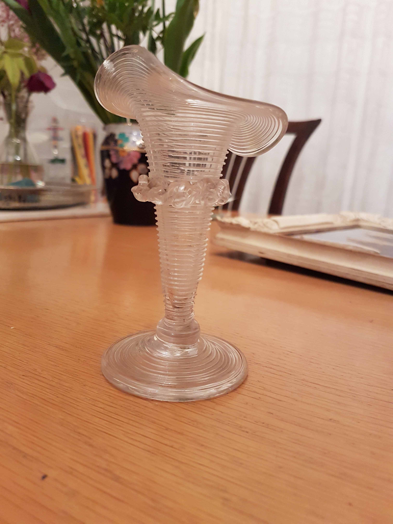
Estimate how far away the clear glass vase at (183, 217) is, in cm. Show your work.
Edges: (143, 47), (143, 398)
True size ~ 17.2 cm
Size in pixels = 398 - 47 = 351 px
Focal length ~ 390 px
Distance = focal length * true size / size in pixels = 390 * 17.2 / 351 = 19.1 cm
